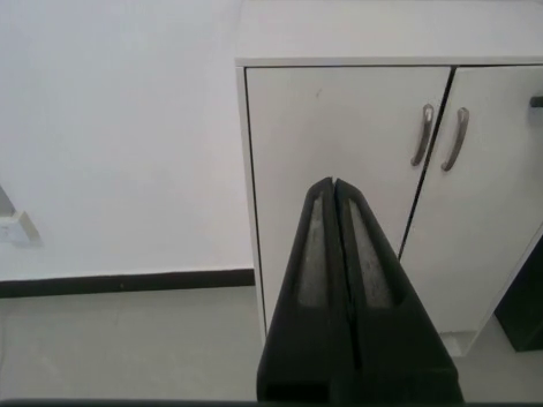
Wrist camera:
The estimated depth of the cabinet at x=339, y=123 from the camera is 47 cm.
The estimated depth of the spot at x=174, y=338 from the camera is 103 cm.
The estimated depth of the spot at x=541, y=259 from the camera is 82 cm.
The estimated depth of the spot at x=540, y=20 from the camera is 54 cm.
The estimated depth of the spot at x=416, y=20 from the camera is 53 cm.
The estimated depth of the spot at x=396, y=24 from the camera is 51 cm.
